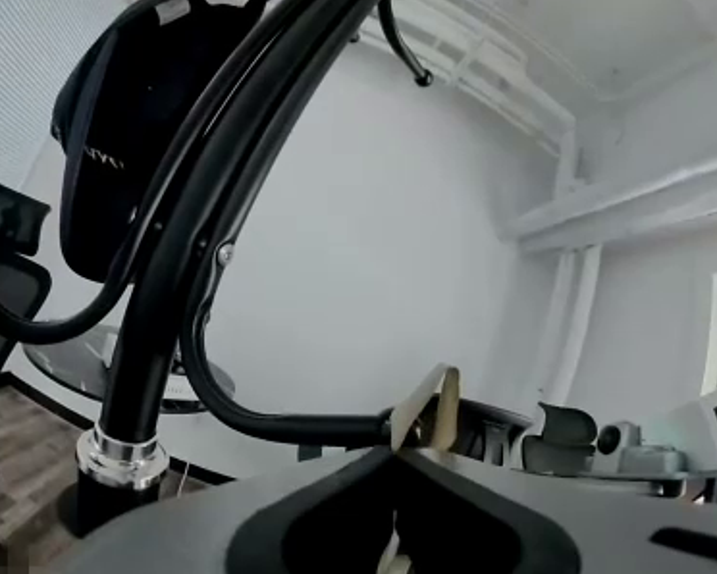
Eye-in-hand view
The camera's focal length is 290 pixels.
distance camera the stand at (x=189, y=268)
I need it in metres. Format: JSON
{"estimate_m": 0.135}
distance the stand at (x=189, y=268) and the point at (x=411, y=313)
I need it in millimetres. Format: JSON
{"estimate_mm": 1537}
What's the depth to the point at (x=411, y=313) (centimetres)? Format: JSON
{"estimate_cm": 161.6}
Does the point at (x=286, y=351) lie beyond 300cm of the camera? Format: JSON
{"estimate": false}
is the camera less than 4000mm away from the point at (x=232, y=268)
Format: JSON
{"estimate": true}
